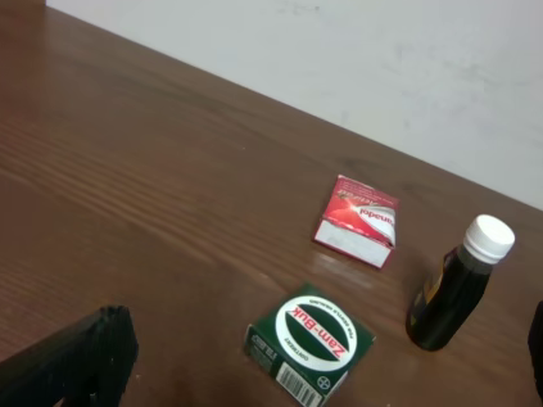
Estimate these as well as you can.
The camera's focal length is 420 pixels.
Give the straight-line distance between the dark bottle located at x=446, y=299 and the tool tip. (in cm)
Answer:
22.9 cm
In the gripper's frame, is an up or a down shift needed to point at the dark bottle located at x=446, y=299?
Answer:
Down
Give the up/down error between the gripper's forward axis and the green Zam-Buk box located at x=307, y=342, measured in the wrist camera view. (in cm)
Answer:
13.3 cm down
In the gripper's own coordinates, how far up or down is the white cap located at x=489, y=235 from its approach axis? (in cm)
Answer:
8.5 cm down
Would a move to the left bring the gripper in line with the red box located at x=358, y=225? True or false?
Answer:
False
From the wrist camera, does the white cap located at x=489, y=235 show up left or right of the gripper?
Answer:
Right
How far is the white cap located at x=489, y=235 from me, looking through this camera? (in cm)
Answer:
27.7 cm
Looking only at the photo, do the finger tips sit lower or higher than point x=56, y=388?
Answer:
Higher
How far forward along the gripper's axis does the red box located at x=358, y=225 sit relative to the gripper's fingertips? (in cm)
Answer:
24.3 cm
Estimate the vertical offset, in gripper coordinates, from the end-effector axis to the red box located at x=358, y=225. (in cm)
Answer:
12.9 cm down
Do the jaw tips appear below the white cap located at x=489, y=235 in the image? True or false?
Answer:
True
